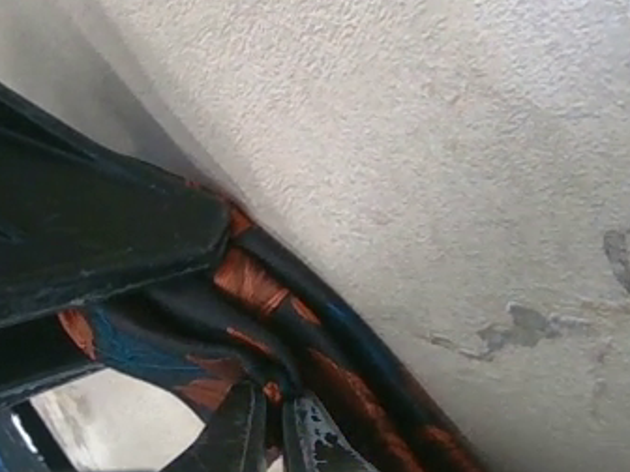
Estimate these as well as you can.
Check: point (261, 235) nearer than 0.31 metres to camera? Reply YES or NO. YES
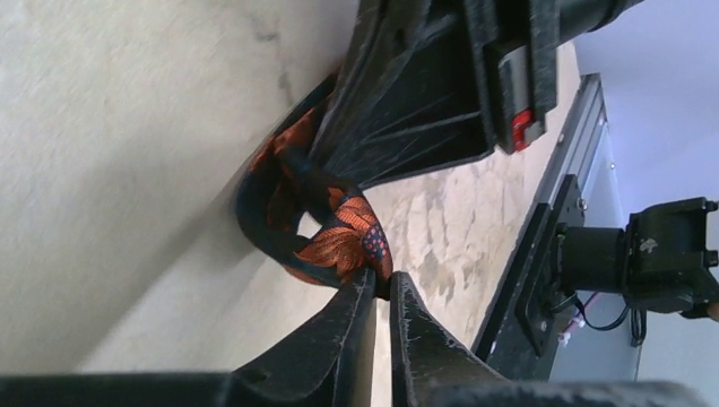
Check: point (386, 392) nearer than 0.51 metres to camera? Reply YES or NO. YES
